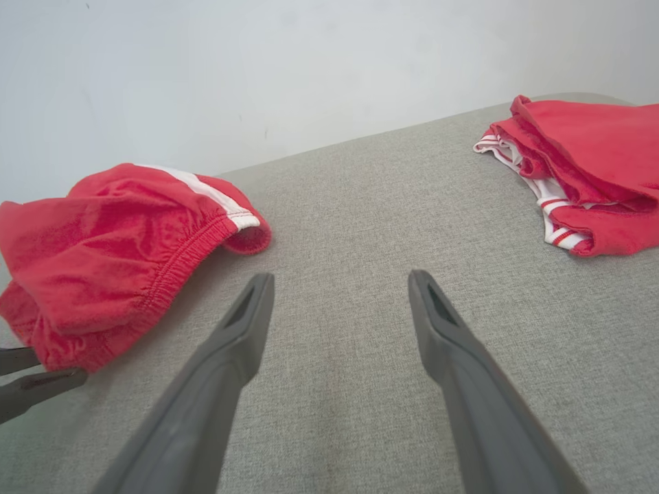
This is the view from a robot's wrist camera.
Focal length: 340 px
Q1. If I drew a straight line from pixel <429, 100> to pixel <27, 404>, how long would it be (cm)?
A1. 61.7 cm

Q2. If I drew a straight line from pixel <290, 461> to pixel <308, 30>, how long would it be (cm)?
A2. 57.0 cm

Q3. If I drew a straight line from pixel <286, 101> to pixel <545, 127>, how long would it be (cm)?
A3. 44.2 cm

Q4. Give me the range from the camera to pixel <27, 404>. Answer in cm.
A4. 16.3 cm

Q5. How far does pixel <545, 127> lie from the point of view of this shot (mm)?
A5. 239 mm

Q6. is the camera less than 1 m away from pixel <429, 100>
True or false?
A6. true

